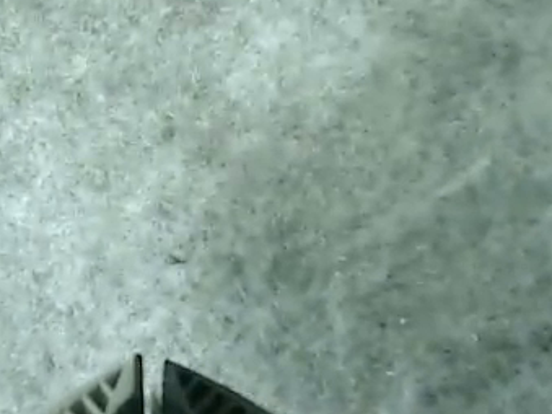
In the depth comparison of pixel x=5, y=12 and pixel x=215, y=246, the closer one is pixel x=215, y=246.
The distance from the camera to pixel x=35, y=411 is 170 millimeters.
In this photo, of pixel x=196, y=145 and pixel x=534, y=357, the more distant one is pixel x=196, y=145.
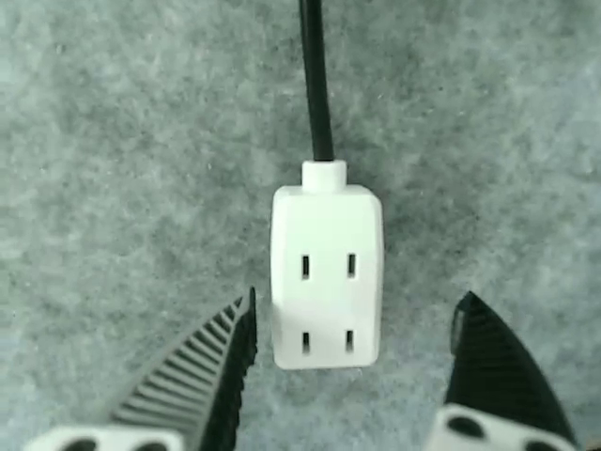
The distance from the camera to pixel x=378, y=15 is 114 millimeters.
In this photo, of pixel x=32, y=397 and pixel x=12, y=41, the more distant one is pixel x=32, y=397.
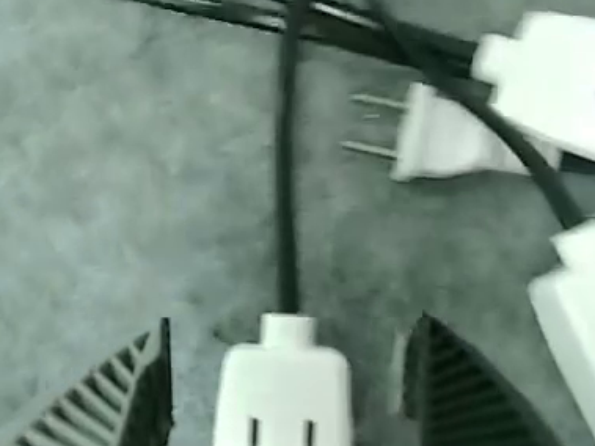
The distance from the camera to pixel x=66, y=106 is 195 millimeters.
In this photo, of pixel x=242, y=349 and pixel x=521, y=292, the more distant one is pixel x=521, y=292.
